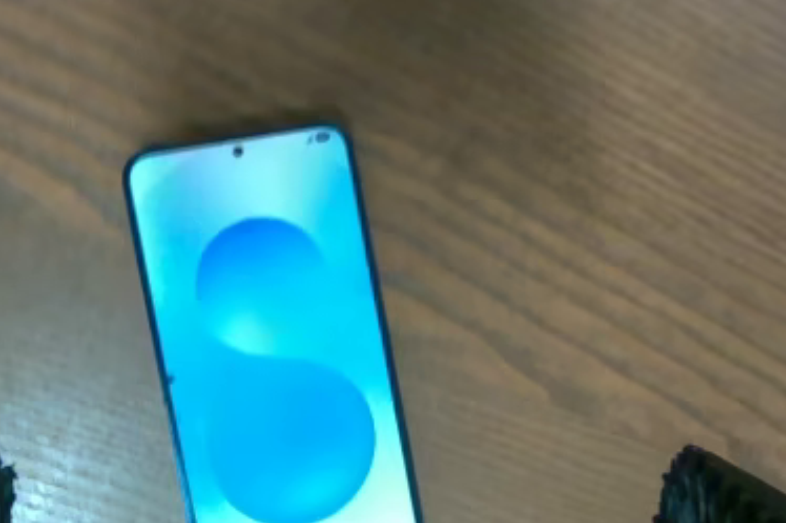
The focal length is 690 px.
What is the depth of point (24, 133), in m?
0.221
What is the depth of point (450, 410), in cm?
24.7
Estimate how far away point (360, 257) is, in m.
0.232
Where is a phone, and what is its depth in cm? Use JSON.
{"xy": [255, 253], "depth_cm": 22.5}
